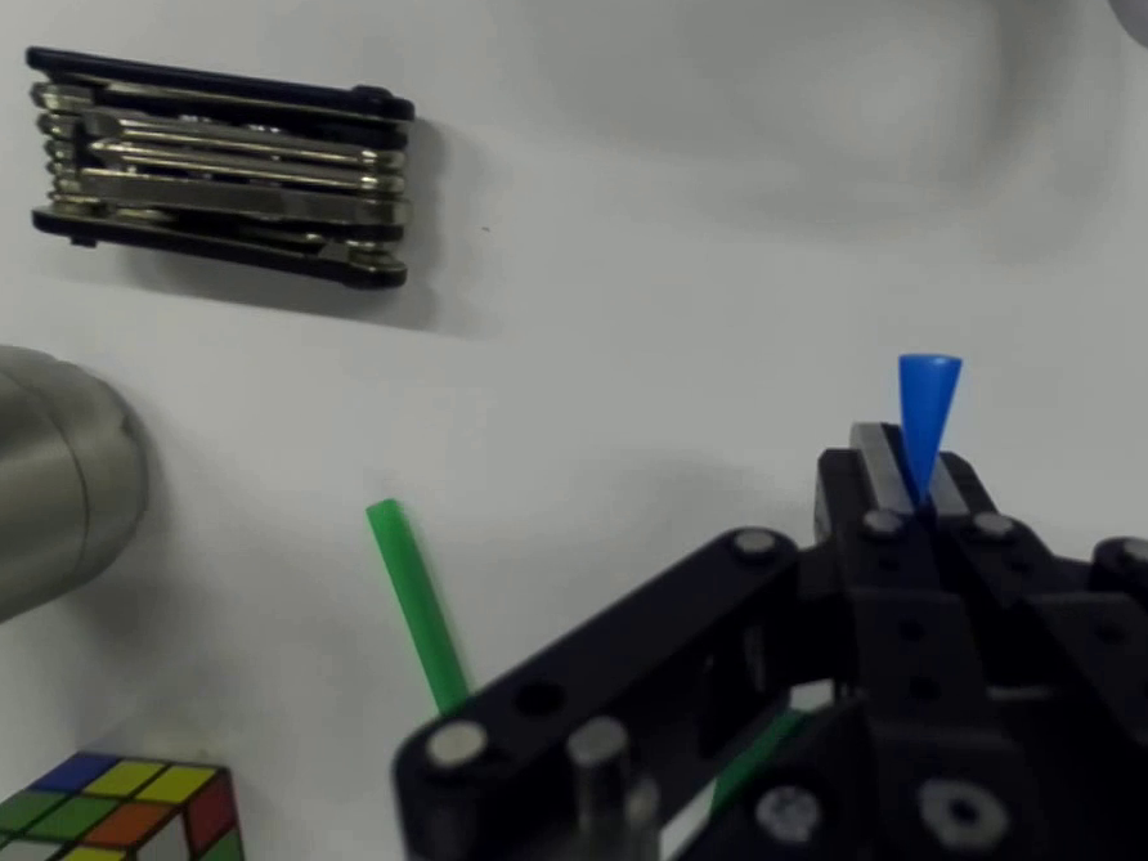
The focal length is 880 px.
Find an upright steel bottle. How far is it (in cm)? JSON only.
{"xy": [0, 488], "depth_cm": 20.1}
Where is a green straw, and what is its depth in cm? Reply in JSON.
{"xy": [418, 605], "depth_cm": 23.7}
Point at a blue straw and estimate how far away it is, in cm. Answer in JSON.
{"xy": [927, 385], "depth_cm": 14.9}
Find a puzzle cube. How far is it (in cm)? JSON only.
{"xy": [128, 811], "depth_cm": 24.4}
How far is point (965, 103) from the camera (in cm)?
19.3
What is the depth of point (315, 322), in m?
0.230
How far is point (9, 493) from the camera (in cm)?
20.3
